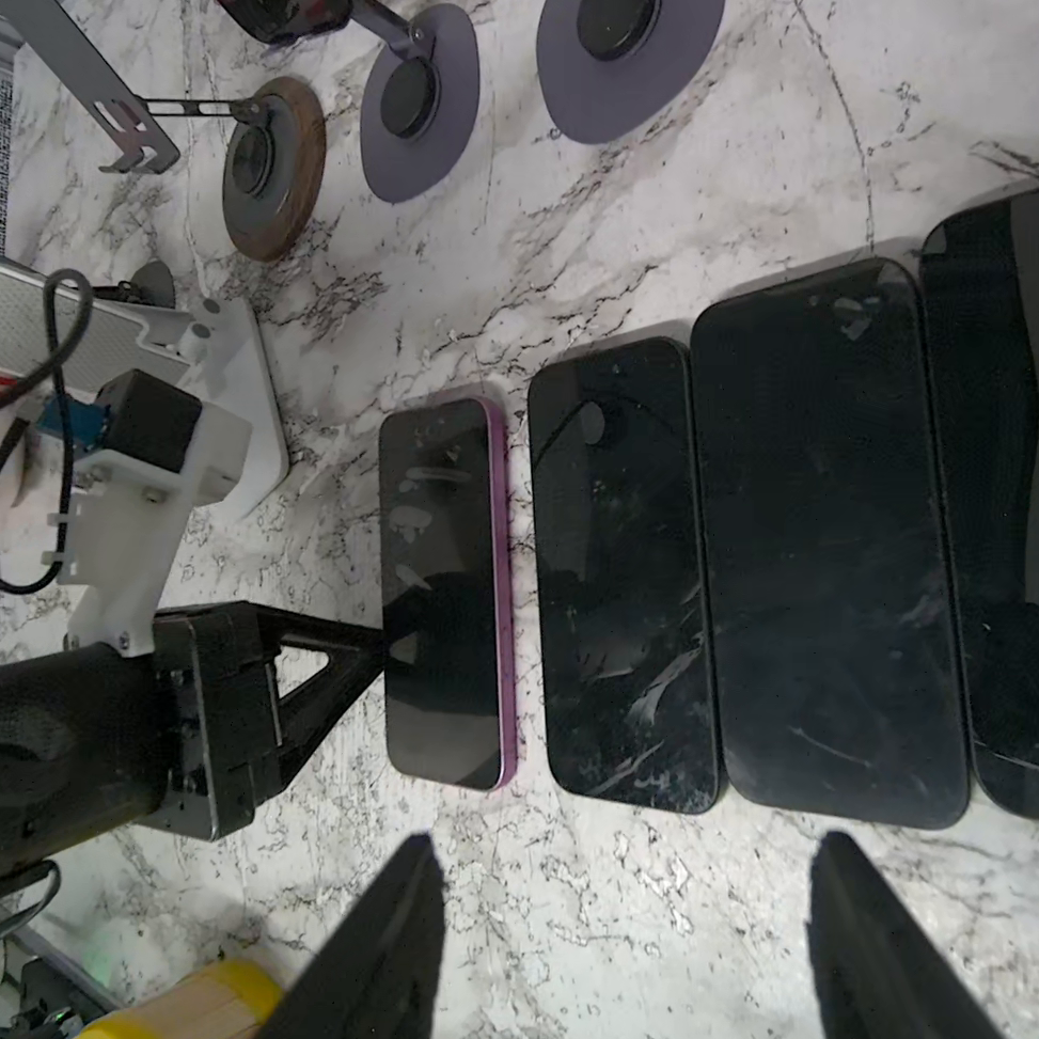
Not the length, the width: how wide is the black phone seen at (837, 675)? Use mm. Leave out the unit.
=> 68
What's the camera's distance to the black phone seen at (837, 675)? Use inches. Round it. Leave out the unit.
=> 8
